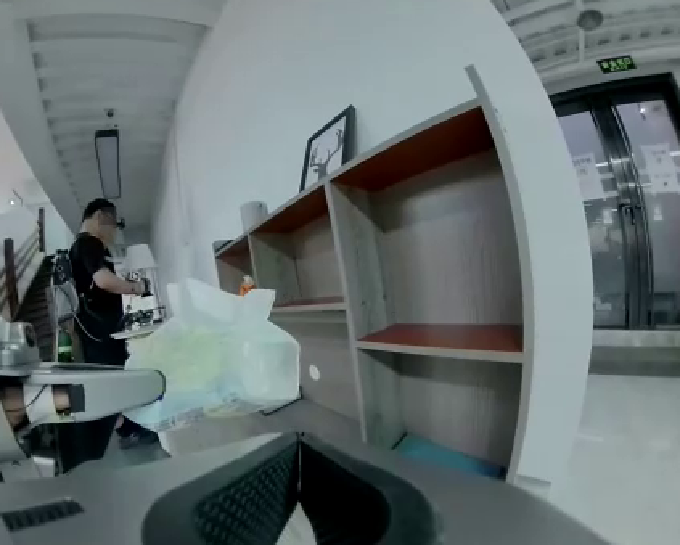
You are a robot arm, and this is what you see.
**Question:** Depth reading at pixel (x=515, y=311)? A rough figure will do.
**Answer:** 13in.

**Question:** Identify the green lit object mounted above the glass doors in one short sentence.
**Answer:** It is an exit sign.

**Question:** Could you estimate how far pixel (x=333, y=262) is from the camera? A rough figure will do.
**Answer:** 23in.

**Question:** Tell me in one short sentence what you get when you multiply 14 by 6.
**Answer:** Multiplying 14 by 6 gives 84.

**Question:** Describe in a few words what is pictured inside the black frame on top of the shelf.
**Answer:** A deer's head with antlers

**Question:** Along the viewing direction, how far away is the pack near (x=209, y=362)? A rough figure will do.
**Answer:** 6in.

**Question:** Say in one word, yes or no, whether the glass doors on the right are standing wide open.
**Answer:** No

